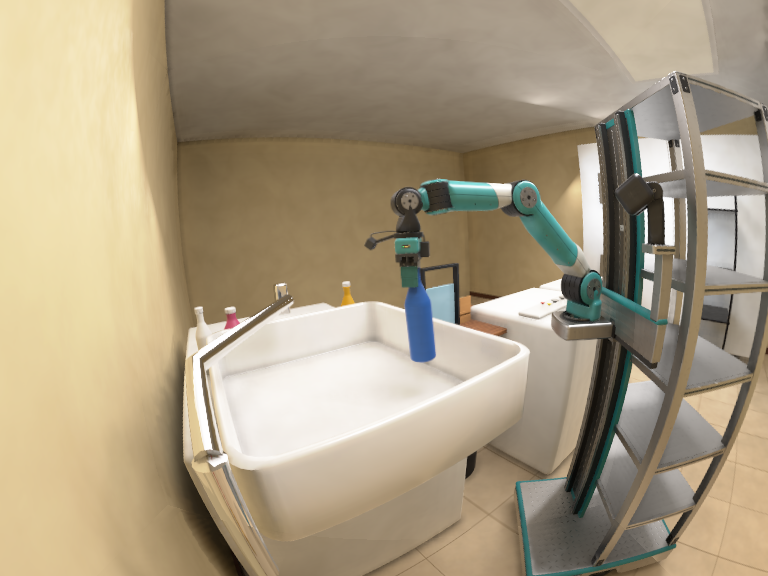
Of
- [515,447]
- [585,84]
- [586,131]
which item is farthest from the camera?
[586,131]

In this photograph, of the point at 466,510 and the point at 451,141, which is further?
the point at 451,141

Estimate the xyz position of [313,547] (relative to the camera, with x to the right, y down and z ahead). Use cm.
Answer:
(-22.7, 83.5, 77.7)

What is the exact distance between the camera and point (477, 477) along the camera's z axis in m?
1.462

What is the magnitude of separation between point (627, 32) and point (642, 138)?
6.371 ft

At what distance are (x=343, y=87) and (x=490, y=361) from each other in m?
2.577

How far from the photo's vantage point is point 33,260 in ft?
0.736

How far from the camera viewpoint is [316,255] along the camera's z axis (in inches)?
159.87

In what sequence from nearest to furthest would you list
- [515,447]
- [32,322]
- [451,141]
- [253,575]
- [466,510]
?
[32,322] → [253,575] → [466,510] → [515,447] → [451,141]

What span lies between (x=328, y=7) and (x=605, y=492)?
253.8 centimetres

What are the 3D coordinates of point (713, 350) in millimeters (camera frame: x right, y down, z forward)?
(1067, 202, 628)

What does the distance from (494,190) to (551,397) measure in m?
1.094

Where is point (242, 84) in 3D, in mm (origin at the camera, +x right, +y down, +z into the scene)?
(-1116, -1605, 2003)

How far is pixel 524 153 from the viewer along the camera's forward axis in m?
4.193

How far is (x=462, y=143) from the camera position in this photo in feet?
14.917

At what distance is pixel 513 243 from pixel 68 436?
5.174 metres

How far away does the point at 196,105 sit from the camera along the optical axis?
2.151 metres

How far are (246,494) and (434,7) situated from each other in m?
2.139

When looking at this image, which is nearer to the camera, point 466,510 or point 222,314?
point 466,510

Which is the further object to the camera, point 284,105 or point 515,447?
point 284,105

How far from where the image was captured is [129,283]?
0.730 m

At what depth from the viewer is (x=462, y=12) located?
52.22 inches

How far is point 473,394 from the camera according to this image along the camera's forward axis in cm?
55.3
